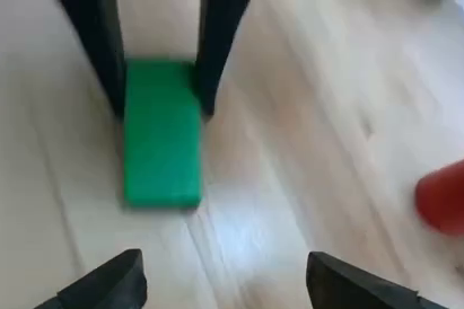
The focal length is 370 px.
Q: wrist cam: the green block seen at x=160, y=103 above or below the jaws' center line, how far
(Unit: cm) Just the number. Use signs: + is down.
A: -4.1
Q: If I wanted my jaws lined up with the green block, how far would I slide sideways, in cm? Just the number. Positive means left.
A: 2.4
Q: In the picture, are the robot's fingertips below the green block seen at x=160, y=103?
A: yes
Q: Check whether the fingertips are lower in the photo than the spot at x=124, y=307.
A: no
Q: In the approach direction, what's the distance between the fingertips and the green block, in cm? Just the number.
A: 5.5
